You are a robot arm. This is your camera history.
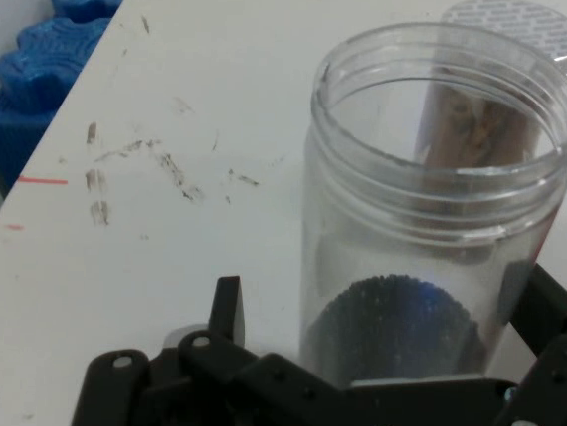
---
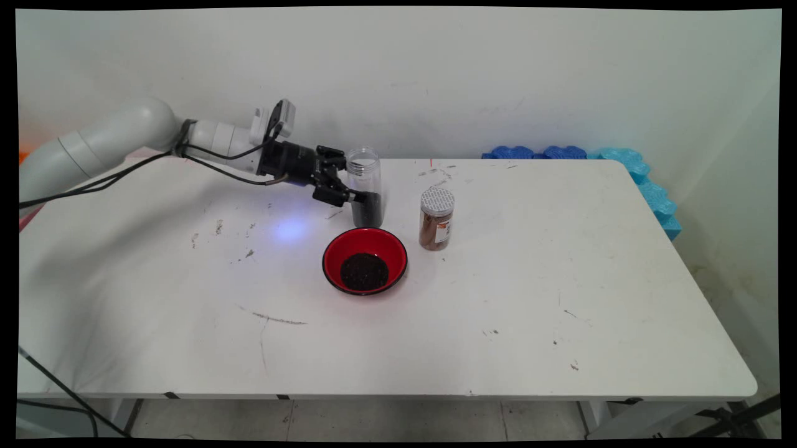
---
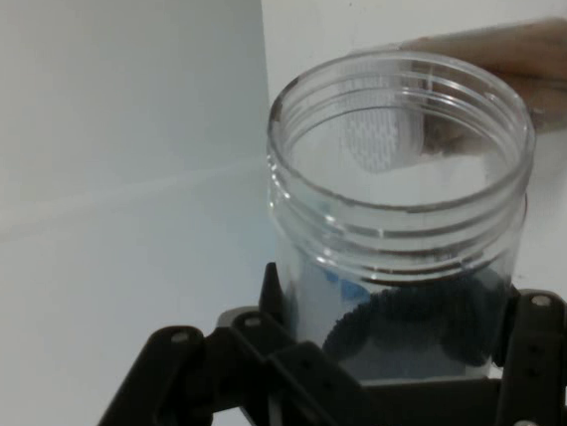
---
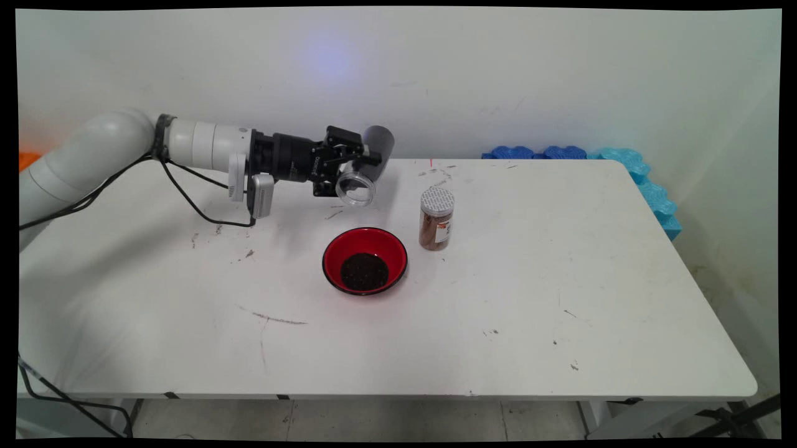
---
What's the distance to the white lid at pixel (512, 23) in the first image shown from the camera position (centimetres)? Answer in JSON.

{"answer_cm": 29.2}

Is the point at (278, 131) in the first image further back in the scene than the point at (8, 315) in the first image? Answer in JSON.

{"answer": true}

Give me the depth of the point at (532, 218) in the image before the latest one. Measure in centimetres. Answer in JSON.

{"answer_cm": 39.7}

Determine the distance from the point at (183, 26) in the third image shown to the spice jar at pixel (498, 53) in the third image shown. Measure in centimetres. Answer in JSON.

{"answer_cm": 59.9}

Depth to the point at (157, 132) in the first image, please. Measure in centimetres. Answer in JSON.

{"answer_cm": 43.1}

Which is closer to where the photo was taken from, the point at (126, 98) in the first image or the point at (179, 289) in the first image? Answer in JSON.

{"answer": "point at (179, 289) in the first image"}

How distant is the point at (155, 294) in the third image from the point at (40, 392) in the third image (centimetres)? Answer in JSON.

{"answer_cm": 19.9}

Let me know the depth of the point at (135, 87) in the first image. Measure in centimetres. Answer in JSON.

{"answer_cm": 47.1}

